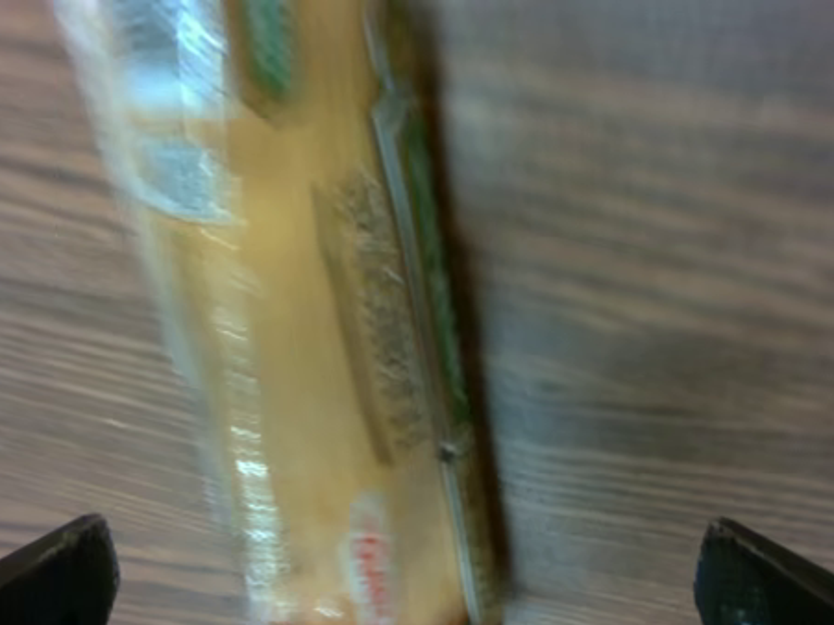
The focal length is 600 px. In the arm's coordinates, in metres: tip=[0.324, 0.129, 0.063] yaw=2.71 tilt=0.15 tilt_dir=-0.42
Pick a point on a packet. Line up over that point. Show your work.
Packet: pixel (254, 110)
Where the gripper would land: (439, 384)
Gap right in the picture ≈ -0.031 m
Gap up in the picture ≈ 0.063 m
Picture right, in the arm's axes = (cos(yaw), sin(yaw)) = (cos(2.71), sin(2.71)) = (-0.908, 0.418)
Picture up, in the arm's axes = (-sin(yaw), cos(yaw)) = (-0.418, -0.908)
Move = gap right × picture right + gap up × picture up = -0.031 × (-0.908, 0.418) + 0.063 × (-0.418, -0.908) = (0.002, -0.070) m
Target = tip + move = (0.324, 0.129) + (0.002, -0.070) = (0.326, 0.059) m
Length of the move = √(0.002² + (-0.070)²) = 0.070 m
Lined up already (within 0.02 m)? 0.070 ≥ 0.02, so no
